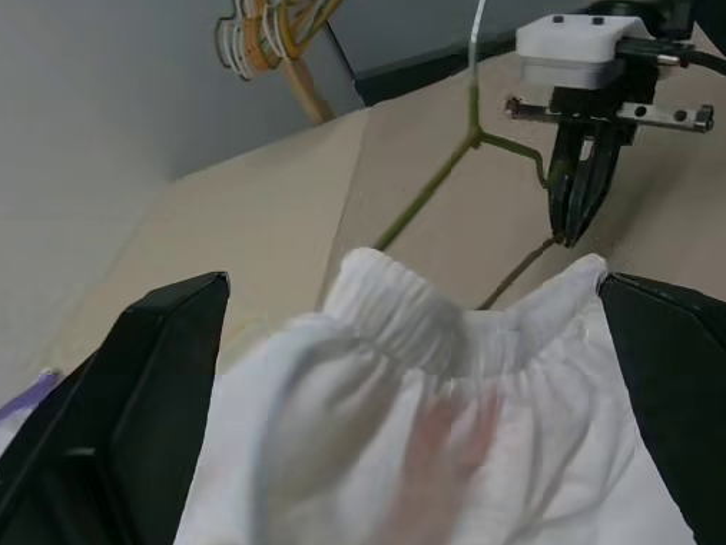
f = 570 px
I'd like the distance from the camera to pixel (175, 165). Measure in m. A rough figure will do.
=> Depth: 0.90 meters.
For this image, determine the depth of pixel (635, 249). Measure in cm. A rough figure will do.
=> It's roughly 39 centimeters from the lens.
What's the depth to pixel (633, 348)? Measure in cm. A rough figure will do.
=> Around 10 centimeters.
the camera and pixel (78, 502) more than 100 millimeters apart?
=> No.
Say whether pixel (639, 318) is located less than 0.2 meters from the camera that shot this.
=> Yes.
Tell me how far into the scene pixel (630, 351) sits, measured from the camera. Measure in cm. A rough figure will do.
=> Roughly 10 centimeters.
